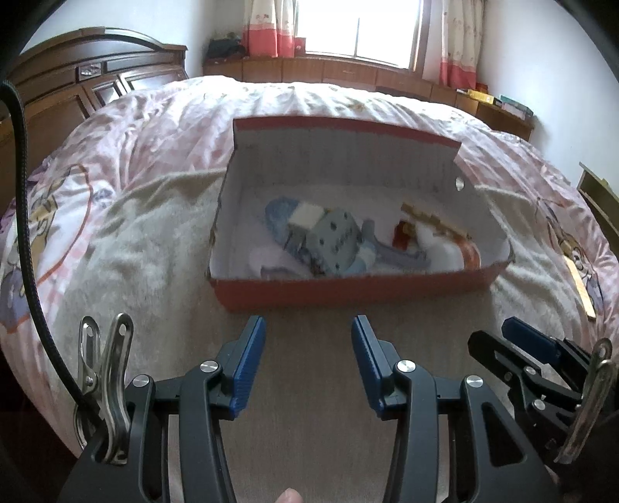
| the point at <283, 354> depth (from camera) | 166 mm |
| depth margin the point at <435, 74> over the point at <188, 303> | 1637 mm |
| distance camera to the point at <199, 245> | 218 mm |
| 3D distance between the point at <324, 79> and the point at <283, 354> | 2365 mm |
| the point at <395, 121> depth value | 432 mm |
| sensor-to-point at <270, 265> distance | 200 mm |
